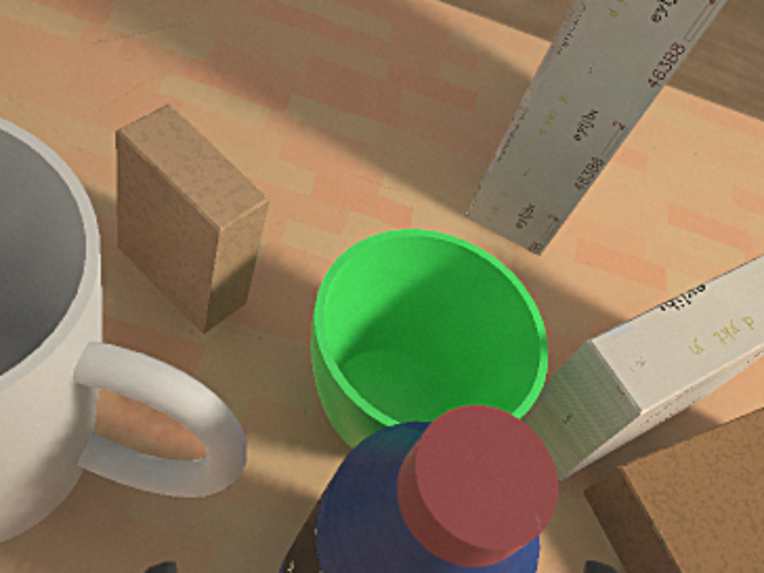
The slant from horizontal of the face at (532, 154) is 90°.
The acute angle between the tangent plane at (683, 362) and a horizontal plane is 0°.
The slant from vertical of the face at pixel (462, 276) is 9°.
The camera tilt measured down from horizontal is 54°.
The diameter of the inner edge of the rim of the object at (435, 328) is 0.067 m.
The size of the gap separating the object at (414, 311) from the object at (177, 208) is 0.025 m.
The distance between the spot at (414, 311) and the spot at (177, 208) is 0.089 m.
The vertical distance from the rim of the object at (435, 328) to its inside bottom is 0.051 m.
